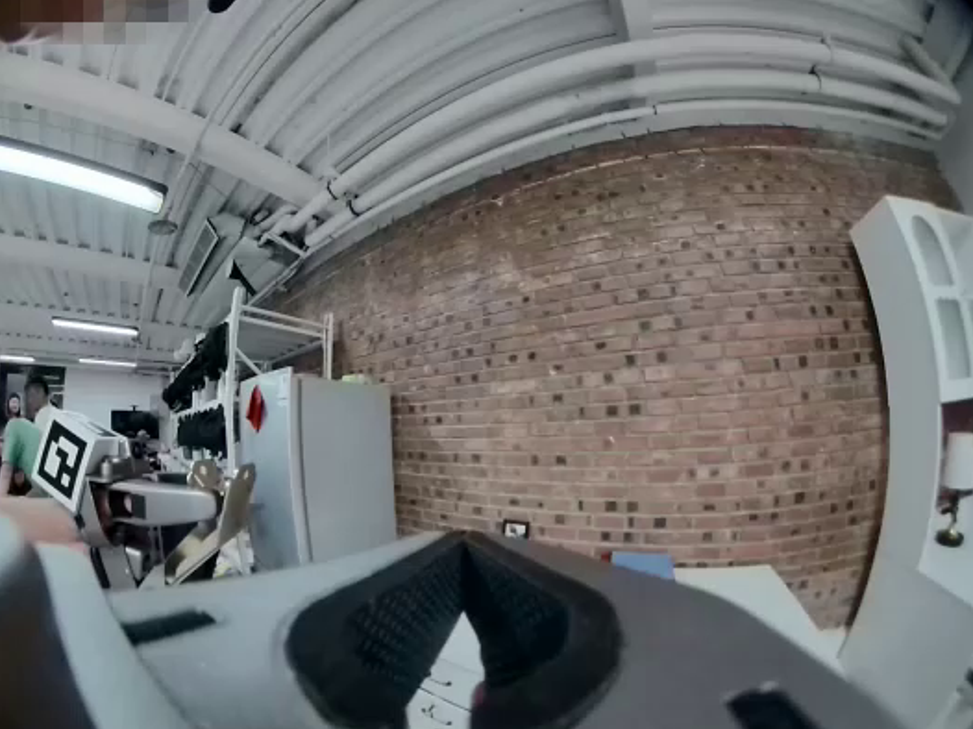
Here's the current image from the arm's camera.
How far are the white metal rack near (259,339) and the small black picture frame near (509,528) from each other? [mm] 1765
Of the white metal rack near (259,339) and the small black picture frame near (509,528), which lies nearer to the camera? small black picture frame
